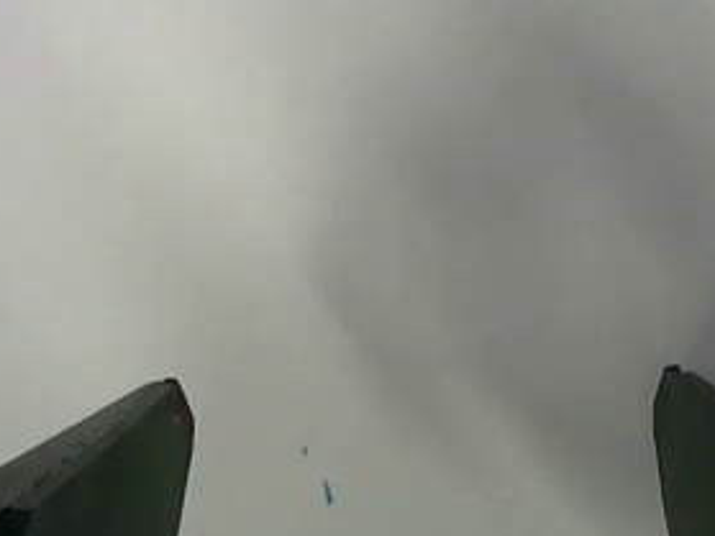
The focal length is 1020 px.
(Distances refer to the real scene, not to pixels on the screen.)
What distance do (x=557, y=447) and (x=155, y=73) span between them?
0.341 ft

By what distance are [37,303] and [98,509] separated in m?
0.121

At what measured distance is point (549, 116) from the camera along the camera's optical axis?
0.153 m

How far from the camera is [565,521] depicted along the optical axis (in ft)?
0.524

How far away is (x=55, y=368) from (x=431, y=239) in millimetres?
100

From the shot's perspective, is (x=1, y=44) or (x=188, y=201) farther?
(x=1, y=44)

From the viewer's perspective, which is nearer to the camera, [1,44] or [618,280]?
[618,280]

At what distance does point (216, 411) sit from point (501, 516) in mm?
62

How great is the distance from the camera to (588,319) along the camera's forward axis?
153 millimetres

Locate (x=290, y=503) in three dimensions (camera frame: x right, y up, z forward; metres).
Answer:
(-0.012, -0.044, 0.192)

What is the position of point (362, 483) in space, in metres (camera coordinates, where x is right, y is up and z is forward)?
(0.001, -0.038, 0.182)

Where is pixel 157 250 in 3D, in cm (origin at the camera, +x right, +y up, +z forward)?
(-3.9, 0.4, 20.4)

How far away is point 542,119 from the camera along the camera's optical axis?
0.154 metres

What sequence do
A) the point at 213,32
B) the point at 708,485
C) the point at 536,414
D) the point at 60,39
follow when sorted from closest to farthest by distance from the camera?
1. the point at 708,485
2. the point at 536,414
3. the point at 213,32
4. the point at 60,39

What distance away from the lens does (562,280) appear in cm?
15.5

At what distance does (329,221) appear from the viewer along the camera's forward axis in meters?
0.179

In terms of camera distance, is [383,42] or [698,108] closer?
[698,108]

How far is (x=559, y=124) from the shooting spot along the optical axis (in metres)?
0.152

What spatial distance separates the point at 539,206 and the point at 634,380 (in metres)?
0.030

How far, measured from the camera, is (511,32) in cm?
15.5

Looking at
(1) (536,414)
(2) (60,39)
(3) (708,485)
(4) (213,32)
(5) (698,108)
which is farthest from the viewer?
(2) (60,39)

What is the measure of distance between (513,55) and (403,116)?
2.2 centimetres

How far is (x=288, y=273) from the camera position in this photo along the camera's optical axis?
0.610 feet
